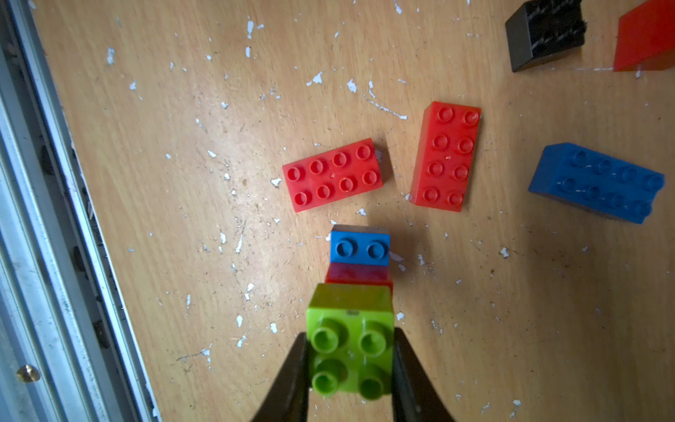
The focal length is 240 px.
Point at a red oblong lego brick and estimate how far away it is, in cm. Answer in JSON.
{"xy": [336, 174], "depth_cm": 15.8}
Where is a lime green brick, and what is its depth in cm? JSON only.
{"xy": [350, 312], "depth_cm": 8.0}
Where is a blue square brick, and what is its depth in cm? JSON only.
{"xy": [582, 178], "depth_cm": 14.9}
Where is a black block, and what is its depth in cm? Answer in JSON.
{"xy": [547, 25], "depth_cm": 14.2}
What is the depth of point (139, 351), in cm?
20.8
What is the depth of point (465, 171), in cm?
15.0
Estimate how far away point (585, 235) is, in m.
0.17
